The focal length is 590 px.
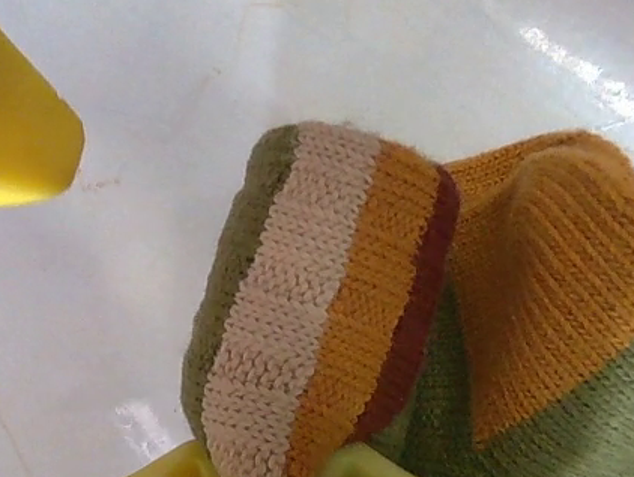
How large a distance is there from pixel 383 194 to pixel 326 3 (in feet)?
0.245

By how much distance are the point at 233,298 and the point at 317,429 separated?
0.061 feet

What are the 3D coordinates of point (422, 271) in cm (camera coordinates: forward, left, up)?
(7.6, -1.3, -0.4)

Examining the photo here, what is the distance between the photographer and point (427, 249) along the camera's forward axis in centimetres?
7.6

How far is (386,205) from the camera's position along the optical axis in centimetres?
7.4

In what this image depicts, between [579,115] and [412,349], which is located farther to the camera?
[579,115]

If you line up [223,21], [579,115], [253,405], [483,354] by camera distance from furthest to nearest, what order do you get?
[223,21] > [579,115] > [483,354] > [253,405]

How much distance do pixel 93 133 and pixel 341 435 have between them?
102 mm

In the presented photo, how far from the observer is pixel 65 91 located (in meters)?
0.146

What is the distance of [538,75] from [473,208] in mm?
34

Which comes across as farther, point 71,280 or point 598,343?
point 71,280

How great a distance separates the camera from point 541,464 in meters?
0.081

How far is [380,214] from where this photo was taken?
0.242 feet

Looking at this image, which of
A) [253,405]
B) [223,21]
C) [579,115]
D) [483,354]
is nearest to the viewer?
[253,405]

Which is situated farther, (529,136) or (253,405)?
(529,136)

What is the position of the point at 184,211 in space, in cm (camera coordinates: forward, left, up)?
(12.8, 2.9, 0.6)

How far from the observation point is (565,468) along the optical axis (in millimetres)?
80

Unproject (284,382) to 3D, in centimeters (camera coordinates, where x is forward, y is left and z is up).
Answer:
(6.9, 0.4, -1.7)

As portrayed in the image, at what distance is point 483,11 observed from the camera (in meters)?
0.122

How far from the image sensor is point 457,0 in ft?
0.409

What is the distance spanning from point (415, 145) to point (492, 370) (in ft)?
0.162

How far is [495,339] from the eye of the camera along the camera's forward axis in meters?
0.087

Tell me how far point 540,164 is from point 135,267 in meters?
0.083
